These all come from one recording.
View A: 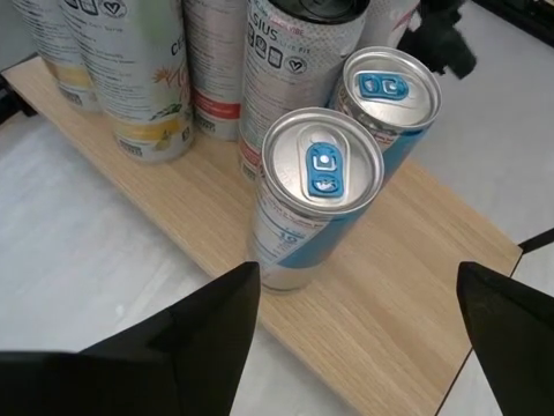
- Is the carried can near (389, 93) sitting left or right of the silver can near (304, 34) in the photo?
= right
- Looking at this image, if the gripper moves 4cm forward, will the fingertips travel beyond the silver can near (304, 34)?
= no
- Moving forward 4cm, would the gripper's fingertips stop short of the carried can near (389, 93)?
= yes
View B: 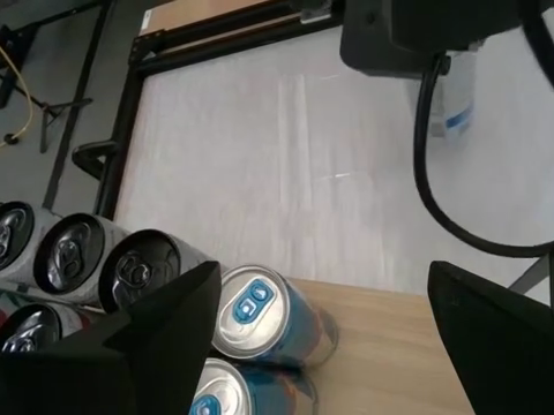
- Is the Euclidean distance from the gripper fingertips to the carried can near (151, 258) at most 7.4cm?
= no
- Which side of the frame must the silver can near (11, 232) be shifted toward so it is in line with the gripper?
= right
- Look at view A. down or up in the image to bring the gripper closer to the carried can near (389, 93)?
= up
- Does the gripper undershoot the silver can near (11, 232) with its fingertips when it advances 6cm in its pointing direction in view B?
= yes
